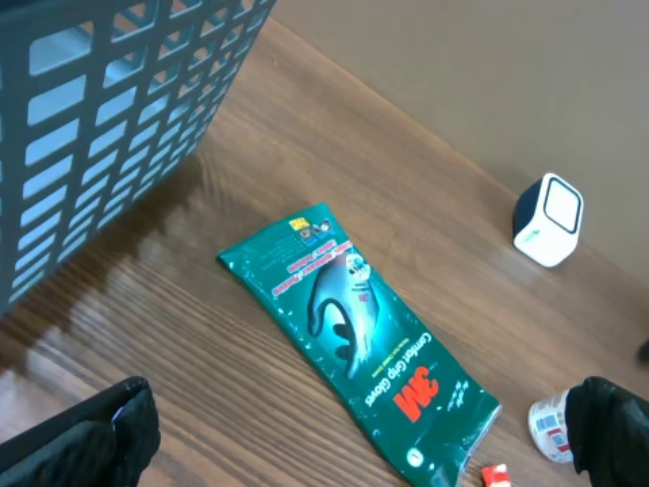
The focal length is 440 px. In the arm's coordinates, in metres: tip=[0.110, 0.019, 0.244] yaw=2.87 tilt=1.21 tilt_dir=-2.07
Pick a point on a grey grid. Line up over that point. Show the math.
Grey grid: at (8, 252)
Going straight down, the gripper lands: below the picture
Error right in the picture ≈ -0.120 m
Error up in the picture ≈ 0.108 m
Picture right, in the arm's axes = (cos(yaw), sin(yaw)) = (cos(2.87), sin(2.87)) = (-0.963, 0.268)
Picture up, in the arm's axes = (-sin(yaw), cos(yaw)) = (-0.268, -0.963)
Move = error right * picture right + error up * picture up = -0.120 * (-0.963, 0.268) + 0.108 * (-0.268, -0.963) = (0.087, -0.136) m
Target = tip + move = (0.110, 0.019) + (0.087, -0.136) = (0.197, -0.117) m
Distance to move = sqrt(0.087^2 + (-0.136)^2) = 0.161 m
Lined up before the move (within 0.02 m)? 0.161 >= 0.02, so no
